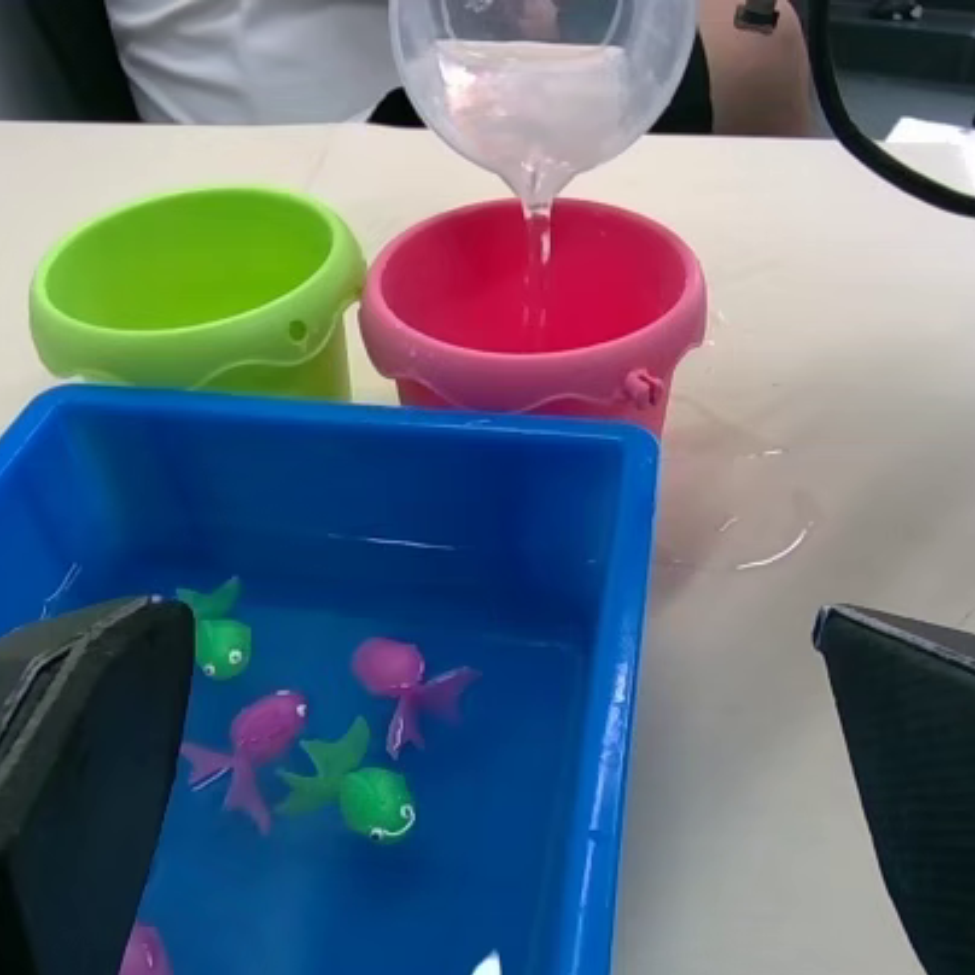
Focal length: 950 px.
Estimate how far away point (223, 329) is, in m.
0.308
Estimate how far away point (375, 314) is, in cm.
30.9
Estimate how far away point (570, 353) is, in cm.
29.4
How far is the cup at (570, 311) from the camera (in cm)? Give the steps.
Actual size ≈ 11.4 cm
Edges: (365, 288), (703, 326)
Size in the image = √((703 - 365)² + (326 - 288)²) = 340 px
Depth = focal length · actual size / size in the image = 950 · 11.4 / 340 = 31.9 cm
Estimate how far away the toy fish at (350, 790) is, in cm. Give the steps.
Actual size ≈ 2.9 cm
Edges: (294, 815), (392, 773)
Size in the image = √((392 - 294)² + (815 - 773)²) = 107 px
Depth = focal length · actual size / size in the image = 950 · 2.9 / 107 = 25.7 cm
